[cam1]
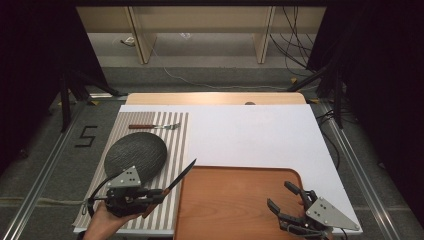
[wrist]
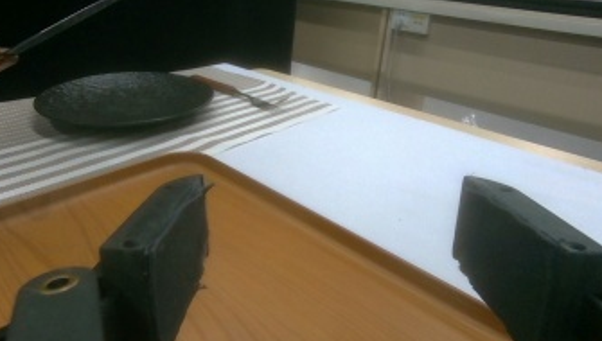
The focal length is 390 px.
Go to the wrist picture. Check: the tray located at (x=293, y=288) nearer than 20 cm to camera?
No.
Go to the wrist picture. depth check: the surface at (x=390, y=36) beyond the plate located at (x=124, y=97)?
Yes.
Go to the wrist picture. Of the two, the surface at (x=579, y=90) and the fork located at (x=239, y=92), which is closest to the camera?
fork located at (x=239, y=92)
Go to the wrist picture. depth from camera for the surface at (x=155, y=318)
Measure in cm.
6.2
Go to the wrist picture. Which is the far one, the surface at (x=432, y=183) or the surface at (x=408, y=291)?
surface at (x=432, y=183)
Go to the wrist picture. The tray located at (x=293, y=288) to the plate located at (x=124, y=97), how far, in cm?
39.2
